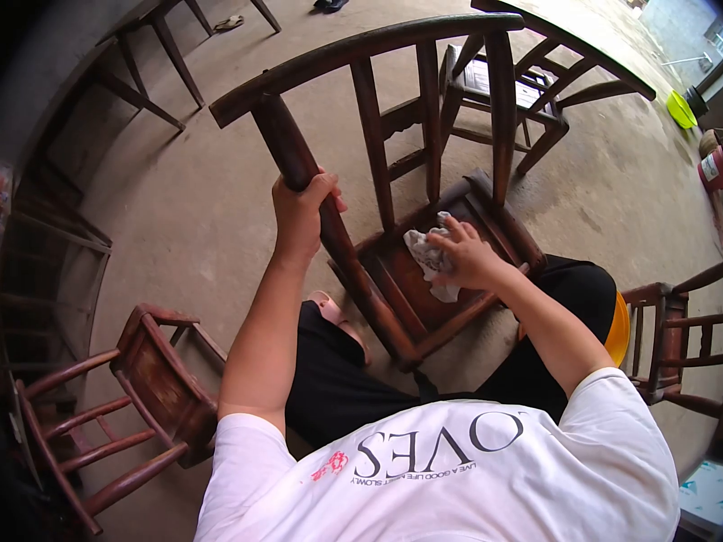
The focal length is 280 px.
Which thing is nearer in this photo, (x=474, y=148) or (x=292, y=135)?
(x=292, y=135)

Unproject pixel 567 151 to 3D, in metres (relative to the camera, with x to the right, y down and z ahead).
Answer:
(0.875, -0.524, 0.873)

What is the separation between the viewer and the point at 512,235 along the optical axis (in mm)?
490

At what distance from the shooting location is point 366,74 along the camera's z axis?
246 millimetres

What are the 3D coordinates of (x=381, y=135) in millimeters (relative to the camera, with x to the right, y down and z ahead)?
(24, -174, 325)

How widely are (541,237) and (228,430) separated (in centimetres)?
97.6

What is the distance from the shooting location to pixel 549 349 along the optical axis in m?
0.295

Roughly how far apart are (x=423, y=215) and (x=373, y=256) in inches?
4.90

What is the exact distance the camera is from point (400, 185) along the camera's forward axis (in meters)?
0.847

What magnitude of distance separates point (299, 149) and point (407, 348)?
0.359 metres

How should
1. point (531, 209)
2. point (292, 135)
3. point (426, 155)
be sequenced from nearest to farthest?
point (292, 135) < point (426, 155) < point (531, 209)

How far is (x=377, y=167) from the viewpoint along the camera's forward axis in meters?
0.376

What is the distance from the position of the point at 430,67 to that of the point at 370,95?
0.086 metres

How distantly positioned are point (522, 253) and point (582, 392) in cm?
33.2

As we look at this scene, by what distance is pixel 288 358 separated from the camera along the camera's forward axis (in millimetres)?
312

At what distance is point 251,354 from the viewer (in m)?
0.279

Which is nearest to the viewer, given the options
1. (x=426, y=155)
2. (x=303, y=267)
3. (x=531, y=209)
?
(x=303, y=267)

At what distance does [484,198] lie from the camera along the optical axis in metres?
0.502

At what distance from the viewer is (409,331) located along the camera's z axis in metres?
0.483

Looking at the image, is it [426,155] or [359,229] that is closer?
[426,155]

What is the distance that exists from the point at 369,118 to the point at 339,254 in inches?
7.14

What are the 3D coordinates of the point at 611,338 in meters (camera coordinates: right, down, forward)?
(0.404, 0.110, 0.306)

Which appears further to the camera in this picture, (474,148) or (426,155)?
(474,148)
